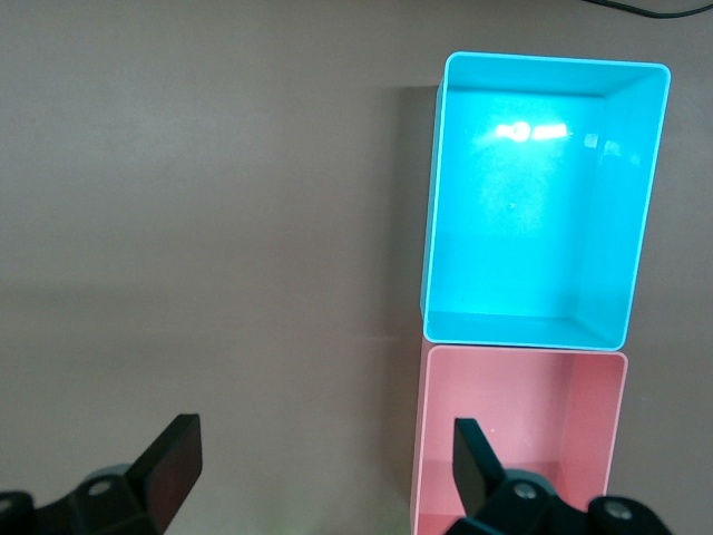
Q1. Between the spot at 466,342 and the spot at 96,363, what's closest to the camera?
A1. The spot at 466,342

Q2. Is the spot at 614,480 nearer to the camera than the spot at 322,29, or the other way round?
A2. The spot at 322,29

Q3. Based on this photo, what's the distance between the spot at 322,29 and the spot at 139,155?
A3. 28.8 centimetres

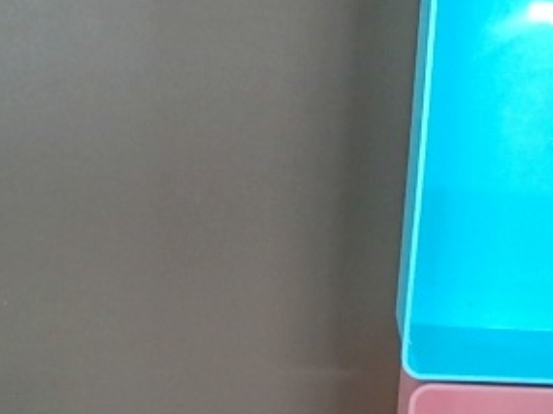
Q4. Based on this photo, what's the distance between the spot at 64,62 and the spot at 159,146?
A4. 9.4 centimetres

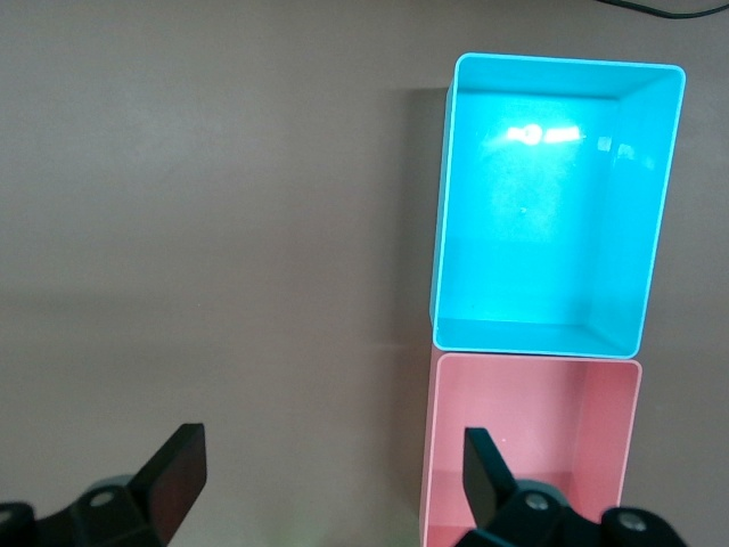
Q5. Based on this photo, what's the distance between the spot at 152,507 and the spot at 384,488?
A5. 59.2 centimetres

